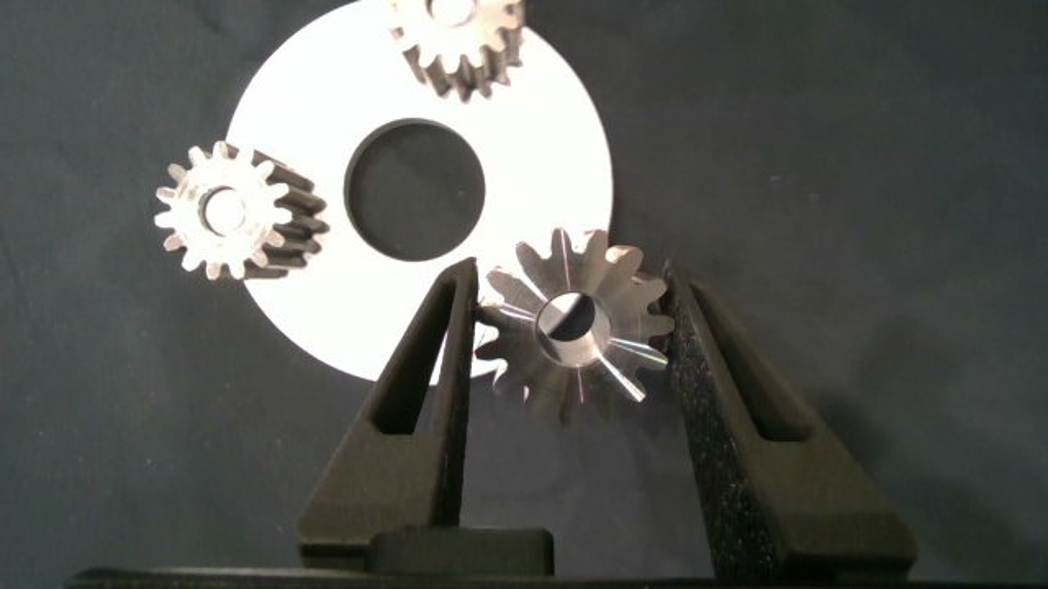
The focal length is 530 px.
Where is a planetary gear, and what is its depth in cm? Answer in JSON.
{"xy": [565, 370], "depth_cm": 11.2}
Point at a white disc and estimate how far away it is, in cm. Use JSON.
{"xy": [336, 89], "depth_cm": 18.6}
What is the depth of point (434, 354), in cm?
9.8
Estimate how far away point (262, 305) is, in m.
0.191
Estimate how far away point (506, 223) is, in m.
0.190
